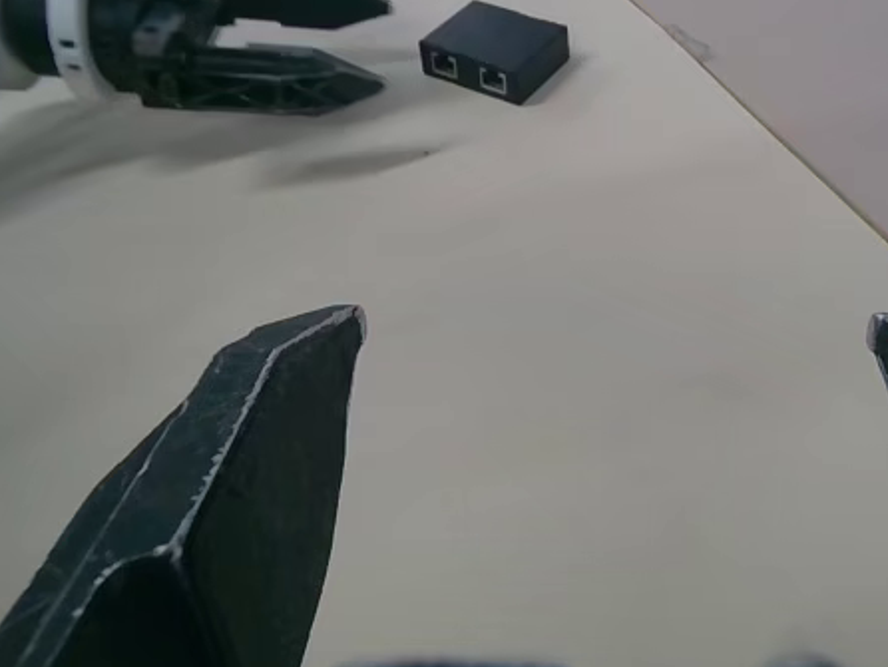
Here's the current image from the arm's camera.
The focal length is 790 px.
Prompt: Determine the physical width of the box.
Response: 0.060 m.

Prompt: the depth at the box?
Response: 0.349 m.

